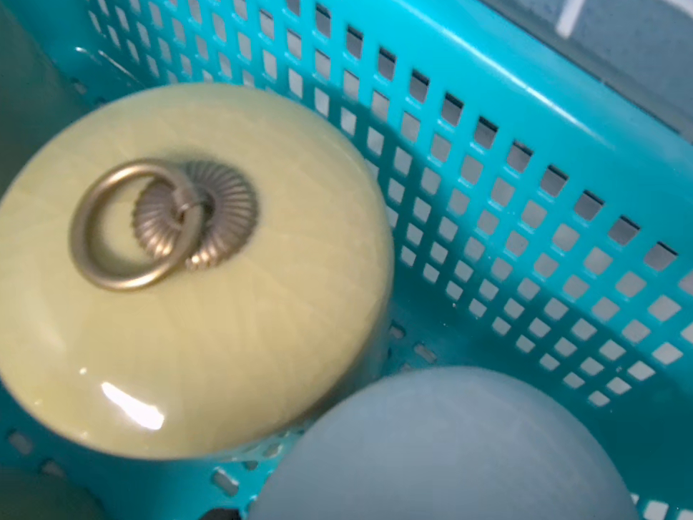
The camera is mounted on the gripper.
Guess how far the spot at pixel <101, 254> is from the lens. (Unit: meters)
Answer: roughly 0.106 m
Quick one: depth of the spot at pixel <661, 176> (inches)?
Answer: roughly 3.9 in
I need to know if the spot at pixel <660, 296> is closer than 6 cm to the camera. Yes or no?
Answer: no
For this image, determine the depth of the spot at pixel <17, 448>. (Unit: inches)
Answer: roughly 7.6 in
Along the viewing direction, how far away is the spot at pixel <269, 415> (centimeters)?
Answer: roughly 10.3 cm
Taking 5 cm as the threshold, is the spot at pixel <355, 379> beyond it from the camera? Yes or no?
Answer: yes
